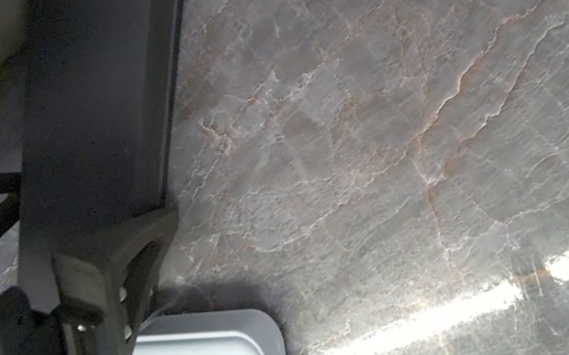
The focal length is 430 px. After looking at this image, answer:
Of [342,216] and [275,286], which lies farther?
[275,286]

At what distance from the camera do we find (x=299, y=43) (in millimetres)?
222

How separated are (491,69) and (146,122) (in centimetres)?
17.1

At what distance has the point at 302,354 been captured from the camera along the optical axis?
25.3cm

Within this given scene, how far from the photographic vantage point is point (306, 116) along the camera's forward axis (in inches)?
8.96

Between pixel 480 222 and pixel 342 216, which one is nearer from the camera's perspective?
pixel 480 222

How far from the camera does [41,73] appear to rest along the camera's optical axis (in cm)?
24.1

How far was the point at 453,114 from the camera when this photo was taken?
20.0 centimetres

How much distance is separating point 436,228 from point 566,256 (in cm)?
6.5

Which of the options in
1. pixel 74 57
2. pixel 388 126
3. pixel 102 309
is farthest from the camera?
pixel 74 57

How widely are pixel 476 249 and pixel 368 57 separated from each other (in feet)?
0.351

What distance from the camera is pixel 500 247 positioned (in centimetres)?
20.3

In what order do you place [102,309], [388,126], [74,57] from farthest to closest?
1. [74,57]
2. [388,126]
3. [102,309]

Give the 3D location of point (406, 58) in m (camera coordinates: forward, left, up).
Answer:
(0.204, -0.062, 0.056)

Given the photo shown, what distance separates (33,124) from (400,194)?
0.189 meters

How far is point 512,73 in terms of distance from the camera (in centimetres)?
18.7

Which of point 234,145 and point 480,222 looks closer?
point 480,222

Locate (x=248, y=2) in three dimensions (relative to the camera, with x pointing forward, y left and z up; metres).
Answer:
(0.228, 0.016, 0.086)

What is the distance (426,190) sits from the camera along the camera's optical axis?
0.212 m

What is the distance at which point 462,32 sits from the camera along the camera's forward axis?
0.631ft

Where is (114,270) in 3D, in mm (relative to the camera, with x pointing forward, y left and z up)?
(192, 64, -34)

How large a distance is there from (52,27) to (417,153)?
188 millimetres

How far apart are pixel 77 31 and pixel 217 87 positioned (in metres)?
0.067
